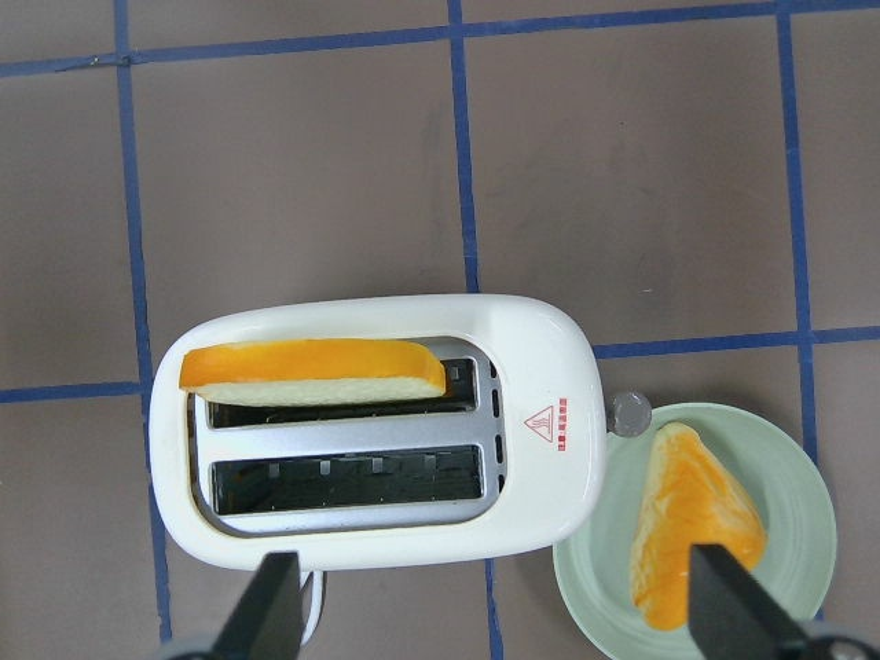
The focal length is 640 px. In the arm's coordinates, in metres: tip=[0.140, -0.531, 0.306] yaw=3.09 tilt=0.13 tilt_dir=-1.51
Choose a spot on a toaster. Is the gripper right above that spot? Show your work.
Toaster: pixel (481, 470)
Where the gripper would land: (473, 460)
Gap right in the image: about 0.003 m
Gap up in the image: about -0.005 m
Image right, in the arm's axes = (cos(yaw), sin(yaw)) = (cos(3.09), sin(3.09)) = (-0.999, 0.052)
Image up, in the arm's axes = (-sin(yaw), cos(yaw)) = (-0.052, -0.999)
Move = gap right * image right + gap up * image up = 0.003 * (-0.999, 0.052) + (-0.005) * (-0.052, -0.999) = (-0.003, 0.005) m
Goal = tip + move = (0.140, -0.531) + (-0.003, 0.005) = (0.137, -0.526) m
Distance to move = sqrt((-0.003)^2 + 0.005^2) = 0.006 m
Lined up (within 0.02 m)? 0.006 < 0.02, so yes
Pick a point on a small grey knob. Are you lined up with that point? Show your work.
Small grey knob: pixel (630, 406)
Where the gripper would land: (473, 460)
Gap right in the image: about 0.081 m
Gap up in the image: about 0.024 m
Image right, in the arm's axes = (cos(yaw), sin(yaw)) = (cos(3.09), sin(3.09)) = (-0.999, 0.052)
Image up, in the arm's axes = (-sin(yaw), cos(yaw)) = (-0.052, -0.999)
Move = gap right * image right + gap up * image up = 0.081 * (-0.999, 0.052) + 0.024 * (-0.052, -0.999) = (-0.082, -0.020) m
Goal = tip + move = (0.140, -0.531) + (-0.082, -0.020) = (0.058, -0.551) m
Distance to move = sqrt((-0.082)^2 + (-0.020)^2) = 0.084 m
Lined up (within 0.02 m)? 0.084 >= 0.02, so no
